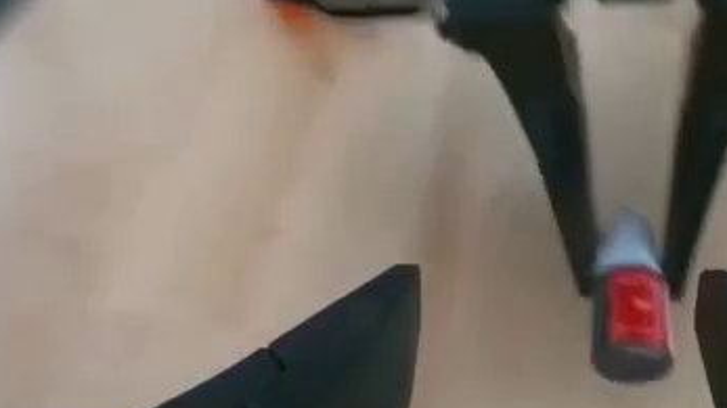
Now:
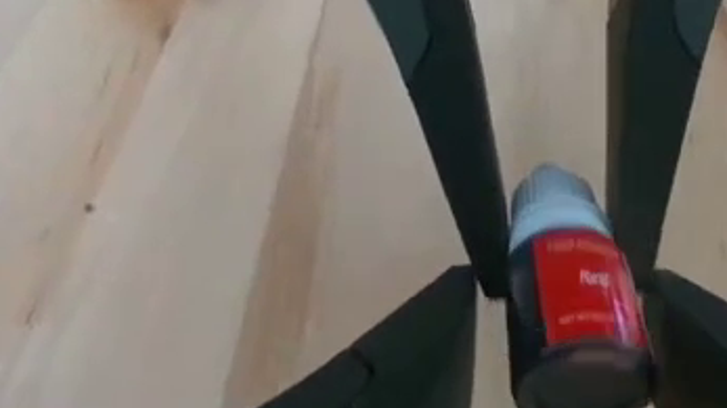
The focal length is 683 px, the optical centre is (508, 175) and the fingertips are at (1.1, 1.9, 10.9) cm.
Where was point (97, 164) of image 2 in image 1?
[273, 187]
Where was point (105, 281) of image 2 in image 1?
[280, 284]
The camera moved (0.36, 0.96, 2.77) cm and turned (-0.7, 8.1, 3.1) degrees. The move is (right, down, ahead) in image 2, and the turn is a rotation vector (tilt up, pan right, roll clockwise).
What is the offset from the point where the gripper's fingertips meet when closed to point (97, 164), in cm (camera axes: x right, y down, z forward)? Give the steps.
Same point in image 1: (273, 187)
Lens distortion: small
Corrected for the turn = (273, 187) rotated by (0.7, -8.1, -3.1) degrees = (160, 195)
Shift in x = 160 − 97 = 63 px
Pixels from centre = 160 − 508 = -348 px
Depth = (focal length × move right − pixels from centre × move ahead) / shift = (683 × 0.36 − (-348) × 2.77) / 63 = (245.88 − (-963.96)) / 63 = 1209.84 / 63 = 19.2 cm
Right of the camera = (x − centre x) × depth / focal length = (97 − 508) × 19.2 / 683 = -11.6 cm
Down from the camera = (y − centre y) × depth / focal length = (164 − 175) × 19.2 / 683 = -0.3 cm
Offset = (right, down, depth) − fingertips = (-11.6, -0.3, 19.2) − (1.1, 1.9, 10.9) = (-12.7, -2.2, 8.3) cm
Between the fingers? no
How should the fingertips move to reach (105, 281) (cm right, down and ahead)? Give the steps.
Same point in image 1: (280, 284)
Lens distortion: small
Corrected for the turn = (280, 284) rotated by (0.7, -8.1, -3.1) degrees = (174, 297)
Shift in x = 174 − 105 = 69 px
Pixels from centre = 174 − 508 = -334 px
Depth = (focal length × move right − pixels from centre × move ahead) / shift = (683 × 0.36 − (-334) × 2.77) / 69 = (245.88 − (-925.18)) / 69 = 1171.06 / 69 = 17.0 cm
Right of the camera = (x − centre x) × depth / focal length = (105 − 508) × 17.0 / 683 = -10.0 cm
Down from the camera = (y − centre y) × depth / focal length = (281 − 175) × 17.0 / 683 = 2.6 cm
Offset = (right, down, depth) − fingertips = (-10.0, 2.6, 17.0) − (1.1, 1.9, 10.9) = (-11.1, 0.7, 6.1) cm
Between the fingers? no
